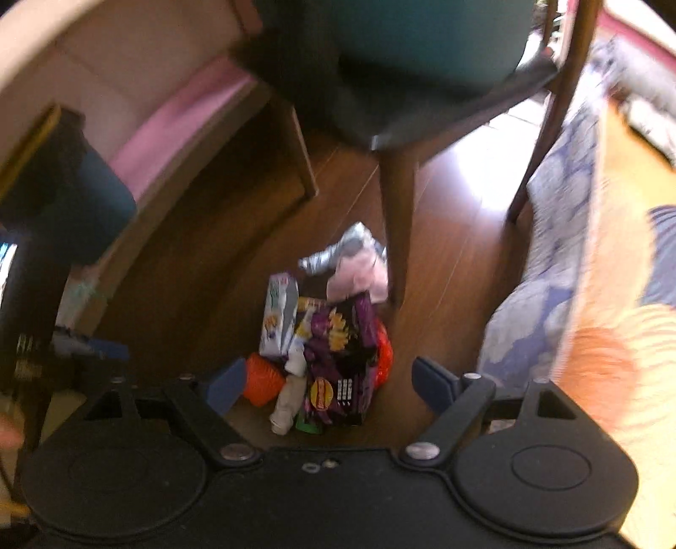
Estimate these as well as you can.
<question>How far is it from the wooden chair leg seen at (395, 219) over to the teal bin seen at (423, 38)? Measure in cm. Just the number.</question>
<answer>22.0</answer>
<question>What's the camera's distance to the pink crumpled tissue seen at (358, 274)? Measure in cm. Just the number.</question>
<answer>56.2</answer>
<question>The wooden chair leg seen at (395, 219) is how far from the camera? Measure in cm. Just the number.</question>
<answer>37.1</answer>
<question>Estimate the camera's range to the orange paper cup seen at (262, 380). Measure in cm. Just the number.</question>
<answer>58.8</answer>
<question>I'd like to know which is nearer the camera: the purple snack bag seen at (342, 359) or the teal bin seen at (423, 38).</question>
<answer>teal bin</answer>
<question>Find which of the surface at (455, 422) and the surface at (507, 197) lies farther from the camera.</question>
<answer>surface at (507, 197)</answer>
